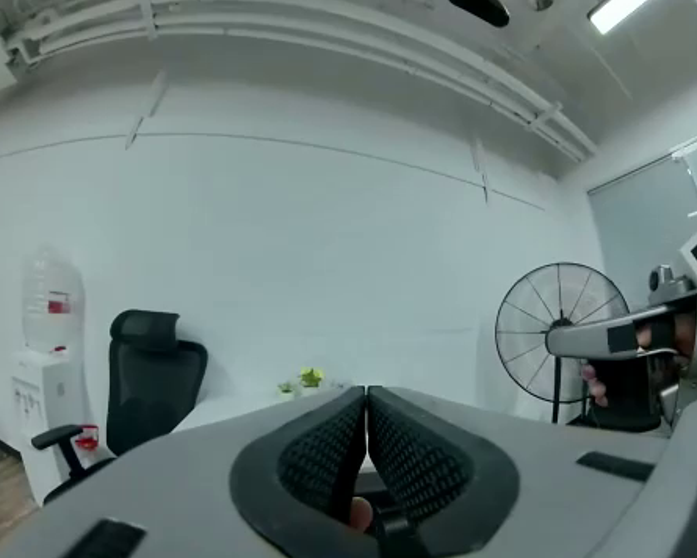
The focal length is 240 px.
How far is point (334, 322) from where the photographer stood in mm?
1252

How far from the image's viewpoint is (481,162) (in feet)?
5.911

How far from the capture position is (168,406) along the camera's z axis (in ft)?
2.782

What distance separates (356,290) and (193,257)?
0.884 m

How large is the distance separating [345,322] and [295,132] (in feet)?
4.077

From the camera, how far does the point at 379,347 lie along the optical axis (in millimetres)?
1292

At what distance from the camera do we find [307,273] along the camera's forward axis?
1.261 meters

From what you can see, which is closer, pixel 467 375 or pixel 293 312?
pixel 293 312

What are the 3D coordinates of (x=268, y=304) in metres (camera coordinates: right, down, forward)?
(-0.406, 0.132, 1.180)

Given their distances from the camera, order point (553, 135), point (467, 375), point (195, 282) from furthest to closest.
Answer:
point (553, 135) > point (467, 375) > point (195, 282)

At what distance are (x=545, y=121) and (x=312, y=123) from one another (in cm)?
211.3

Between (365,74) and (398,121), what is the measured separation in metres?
0.600

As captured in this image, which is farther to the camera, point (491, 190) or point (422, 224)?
point (491, 190)

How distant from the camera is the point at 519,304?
1266mm

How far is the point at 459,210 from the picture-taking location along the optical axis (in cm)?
161.1

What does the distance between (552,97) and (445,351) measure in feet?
10.170

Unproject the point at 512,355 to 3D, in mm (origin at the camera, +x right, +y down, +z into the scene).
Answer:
(986, 470, 1221)

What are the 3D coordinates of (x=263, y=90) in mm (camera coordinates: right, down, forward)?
(-633, -1360, 1403)

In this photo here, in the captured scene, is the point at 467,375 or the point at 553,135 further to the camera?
the point at 553,135

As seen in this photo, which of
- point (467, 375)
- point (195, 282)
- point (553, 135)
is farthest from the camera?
point (553, 135)

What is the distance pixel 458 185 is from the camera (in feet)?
5.447

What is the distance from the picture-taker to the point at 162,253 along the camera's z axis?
107.7 centimetres

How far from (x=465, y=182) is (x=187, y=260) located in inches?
78.22
